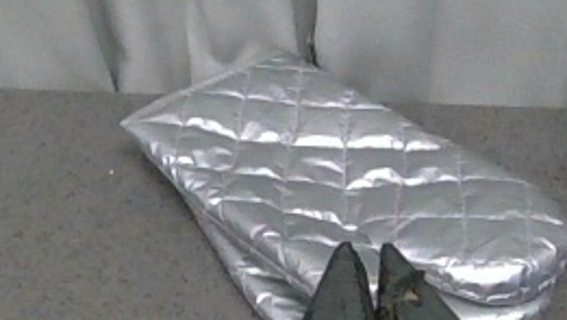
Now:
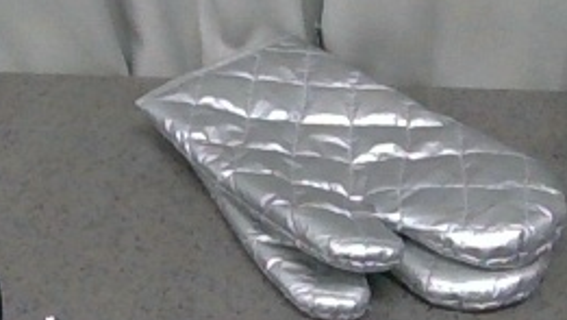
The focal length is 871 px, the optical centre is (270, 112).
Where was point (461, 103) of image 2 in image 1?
[459, 121]
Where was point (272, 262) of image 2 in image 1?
[262, 297]
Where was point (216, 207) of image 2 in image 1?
[203, 235]
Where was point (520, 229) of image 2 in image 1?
[522, 264]
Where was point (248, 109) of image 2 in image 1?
[238, 131]
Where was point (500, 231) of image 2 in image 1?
[502, 266]
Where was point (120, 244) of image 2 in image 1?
[103, 276]
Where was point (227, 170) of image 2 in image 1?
[214, 198]
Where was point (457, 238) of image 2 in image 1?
[456, 273]
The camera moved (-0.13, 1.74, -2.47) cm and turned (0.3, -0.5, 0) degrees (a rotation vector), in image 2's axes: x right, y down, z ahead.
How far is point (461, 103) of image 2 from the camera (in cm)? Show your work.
Match in image 1: (459, 121)
Lens distortion: small
Corrected for the turn = (459, 121) rotated by (-0.3, 0.5, 0) degrees = (467, 126)
Disparity in y = 126 - 103 = 23 px
Pixels from centre = 126 - 112 = 14 px
Depth = (focal length × move down - pixels from centre × move ahead) / disparity = (871 × 1.74 - 14 × (-2.47)) / 23 = (1515.54 - (-34.58)) / 23 = 1550.12 / 23 = 67.4 cm
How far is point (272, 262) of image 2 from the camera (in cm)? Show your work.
Match in image 1: (262, 297)
Lens distortion: small
Corrected for the turn = (262, 297) rotated by (-0.3, 0.5, 0) degrees = (270, 302)
Disparity in y = 302 - 262 = 40 px
Pixels from centre = 302 - 112 = 190 px
Depth = (focal length × move down - pixels from centre × move ahead) / disparity = (871 × 1.74 - 190 × (-2.47)) / 40 = (1515.54 - (-469.3)) / 40 = 1984.84 / 40 = 49.6 cm
